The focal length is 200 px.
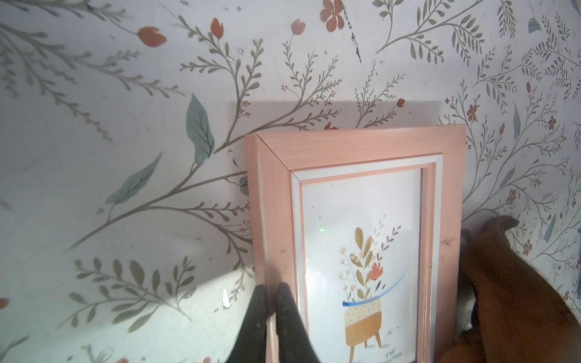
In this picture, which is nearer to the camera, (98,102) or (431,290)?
(98,102)

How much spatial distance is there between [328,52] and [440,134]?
77 millimetres

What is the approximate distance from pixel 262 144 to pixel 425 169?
0.103 metres

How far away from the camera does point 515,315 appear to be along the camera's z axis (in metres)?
0.128

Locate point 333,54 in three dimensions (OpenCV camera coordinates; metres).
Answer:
(0.030, -0.066, 0.114)

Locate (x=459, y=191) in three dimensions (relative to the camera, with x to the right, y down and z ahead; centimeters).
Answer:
(11.4, 0.7, 12.8)

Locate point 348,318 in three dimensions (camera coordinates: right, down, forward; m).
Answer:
(0.041, 0.077, 0.120)

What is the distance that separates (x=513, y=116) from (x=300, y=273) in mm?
246

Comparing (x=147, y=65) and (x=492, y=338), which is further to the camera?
(x=492, y=338)

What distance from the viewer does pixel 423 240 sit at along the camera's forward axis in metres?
0.131

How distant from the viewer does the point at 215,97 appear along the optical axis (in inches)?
3.74

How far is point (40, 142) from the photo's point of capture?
0.077 metres

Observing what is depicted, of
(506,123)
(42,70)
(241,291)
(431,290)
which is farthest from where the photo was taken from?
(506,123)

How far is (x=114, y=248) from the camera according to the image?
89 millimetres

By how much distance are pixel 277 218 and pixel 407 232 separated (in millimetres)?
91

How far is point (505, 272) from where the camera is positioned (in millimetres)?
136

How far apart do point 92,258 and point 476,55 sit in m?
0.278

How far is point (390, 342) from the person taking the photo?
0.136 m

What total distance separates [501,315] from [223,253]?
18.0cm

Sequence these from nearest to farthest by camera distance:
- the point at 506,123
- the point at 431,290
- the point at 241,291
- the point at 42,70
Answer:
the point at 42,70, the point at 241,291, the point at 431,290, the point at 506,123

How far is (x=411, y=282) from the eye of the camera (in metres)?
0.135

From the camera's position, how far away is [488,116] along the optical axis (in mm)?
177

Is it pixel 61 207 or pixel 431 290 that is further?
pixel 431 290
